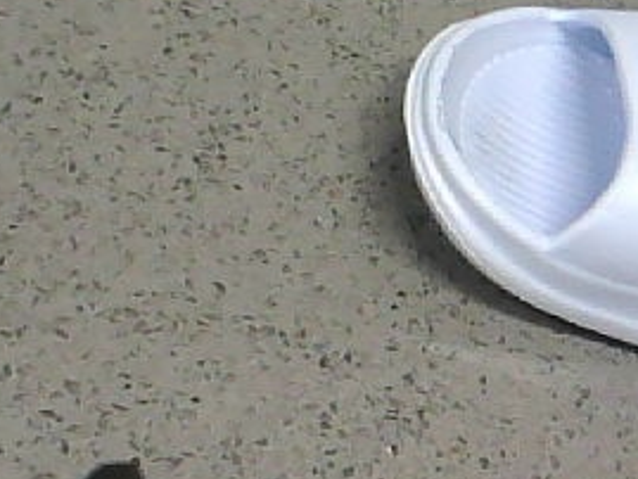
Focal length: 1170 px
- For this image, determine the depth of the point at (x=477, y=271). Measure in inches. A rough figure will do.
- 11 inches
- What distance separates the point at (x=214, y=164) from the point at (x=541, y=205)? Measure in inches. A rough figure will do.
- 3 inches
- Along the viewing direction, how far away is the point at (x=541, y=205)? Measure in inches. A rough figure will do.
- 11 inches
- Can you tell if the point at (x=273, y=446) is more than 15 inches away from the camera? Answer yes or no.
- No
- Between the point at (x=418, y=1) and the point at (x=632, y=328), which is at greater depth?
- The point at (x=418, y=1)
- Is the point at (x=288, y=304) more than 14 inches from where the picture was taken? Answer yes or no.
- No
